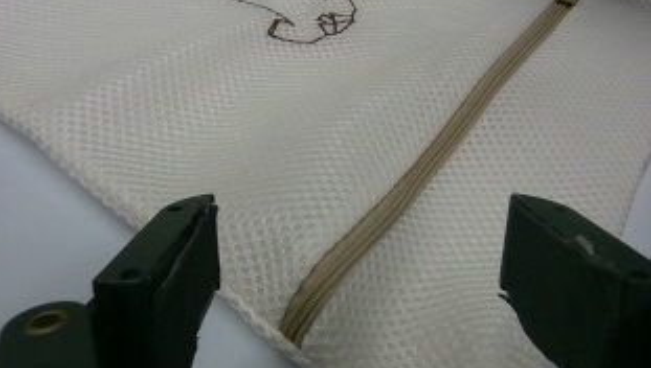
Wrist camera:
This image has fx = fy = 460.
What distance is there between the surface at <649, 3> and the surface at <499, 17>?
Around 12.1 centimeters.
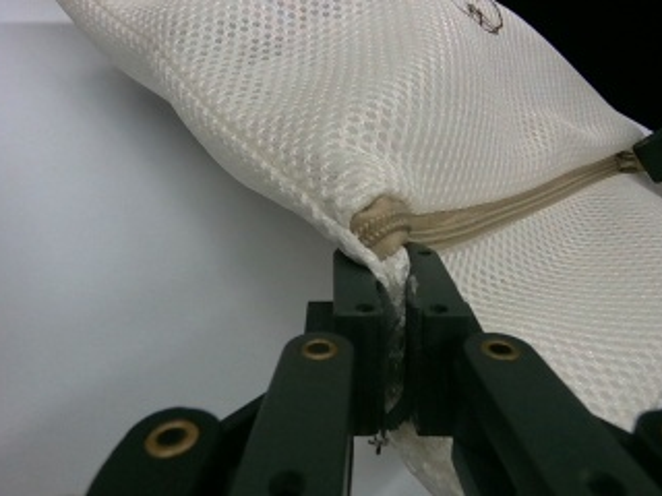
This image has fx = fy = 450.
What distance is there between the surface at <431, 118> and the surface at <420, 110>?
Around 0.6 centimeters.
